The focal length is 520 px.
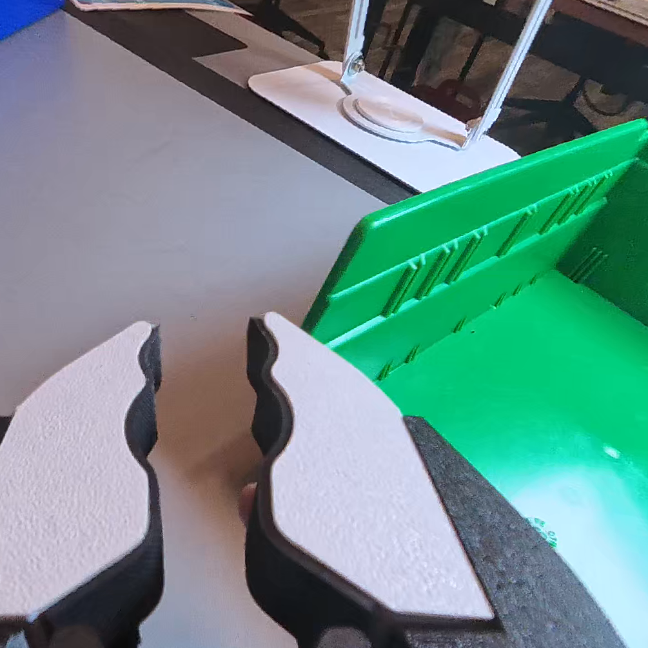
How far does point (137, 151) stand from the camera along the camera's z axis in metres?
0.347

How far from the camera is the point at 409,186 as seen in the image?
430 millimetres

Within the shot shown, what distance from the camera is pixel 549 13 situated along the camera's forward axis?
1523 mm

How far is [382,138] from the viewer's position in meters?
0.476

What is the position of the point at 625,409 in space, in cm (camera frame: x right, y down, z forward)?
(15.2, 4.7, 31.6)

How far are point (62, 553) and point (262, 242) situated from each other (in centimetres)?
27.1

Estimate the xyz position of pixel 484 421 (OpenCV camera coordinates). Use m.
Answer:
(0.072, 0.048, 0.271)

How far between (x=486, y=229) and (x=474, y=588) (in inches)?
7.63

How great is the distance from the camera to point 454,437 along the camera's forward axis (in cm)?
25.7

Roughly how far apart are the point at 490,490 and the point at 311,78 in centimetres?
51.6

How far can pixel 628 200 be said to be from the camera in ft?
1.220

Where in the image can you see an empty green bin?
(528, 264)

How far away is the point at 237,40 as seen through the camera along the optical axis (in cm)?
55.6

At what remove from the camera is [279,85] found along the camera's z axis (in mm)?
493
